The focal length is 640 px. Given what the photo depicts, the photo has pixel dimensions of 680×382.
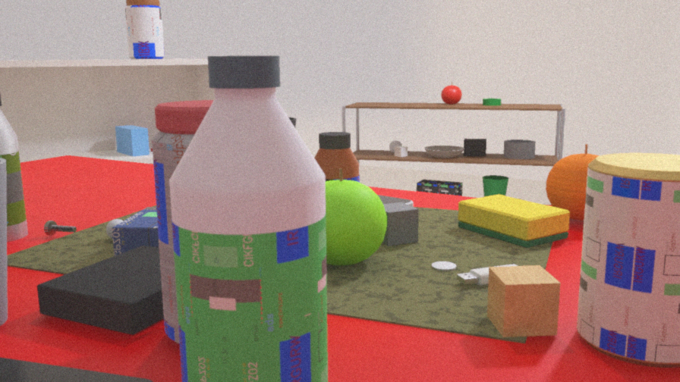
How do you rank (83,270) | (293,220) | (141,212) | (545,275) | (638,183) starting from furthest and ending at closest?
(141,212) > (83,270) > (545,275) > (638,183) > (293,220)

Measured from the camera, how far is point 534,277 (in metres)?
0.397

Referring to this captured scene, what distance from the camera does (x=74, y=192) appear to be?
2.734 feet

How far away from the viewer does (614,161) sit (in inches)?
14.47

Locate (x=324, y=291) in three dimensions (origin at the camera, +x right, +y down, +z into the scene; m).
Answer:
(-0.007, 0.045, 0.285)

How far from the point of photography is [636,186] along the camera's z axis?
34.0 cm

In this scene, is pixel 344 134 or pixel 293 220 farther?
pixel 344 134

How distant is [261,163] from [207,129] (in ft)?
0.094

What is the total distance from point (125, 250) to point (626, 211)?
1.294 feet

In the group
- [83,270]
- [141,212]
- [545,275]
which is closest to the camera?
[545,275]

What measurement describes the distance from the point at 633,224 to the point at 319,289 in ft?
0.588

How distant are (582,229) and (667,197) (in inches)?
12.42

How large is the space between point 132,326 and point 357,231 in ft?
0.592

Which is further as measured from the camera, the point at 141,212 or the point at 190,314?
the point at 141,212

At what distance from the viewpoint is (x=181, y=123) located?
350 mm

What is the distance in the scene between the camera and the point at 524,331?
15.46 inches

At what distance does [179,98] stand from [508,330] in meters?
1.494

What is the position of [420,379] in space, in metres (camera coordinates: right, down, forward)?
(0.043, 0.101, 0.345)

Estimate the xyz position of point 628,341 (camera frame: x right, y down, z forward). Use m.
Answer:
(0.159, 0.083, 0.356)

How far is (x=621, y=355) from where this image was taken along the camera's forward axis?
36.0 centimetres

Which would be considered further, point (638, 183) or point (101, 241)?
point (101, 241)

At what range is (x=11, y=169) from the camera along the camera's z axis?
60.7cm

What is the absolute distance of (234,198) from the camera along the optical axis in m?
0.250
